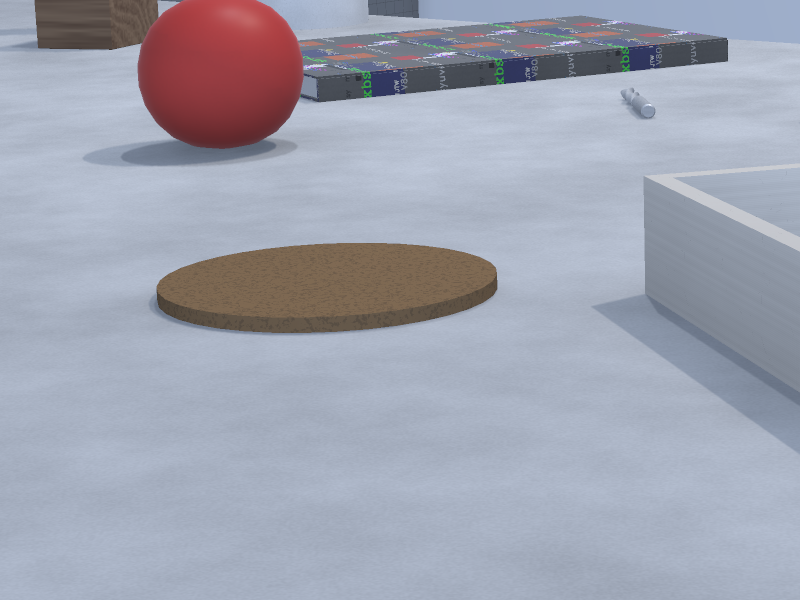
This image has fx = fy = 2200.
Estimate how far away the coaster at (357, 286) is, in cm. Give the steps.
Actual size ≈ 9.0 cm
Endpoints: (157, 295), (496, 280)
Size in the image = √((496 − 157)² + (295 − 280)²) = 339 px
Depth = focal length × actual size ÷ size in the image = 2200 × 9.0 ÷ 339 = 58.4 cm
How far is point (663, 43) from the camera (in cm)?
102.9
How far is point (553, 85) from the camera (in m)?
0.98
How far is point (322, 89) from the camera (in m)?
0.96
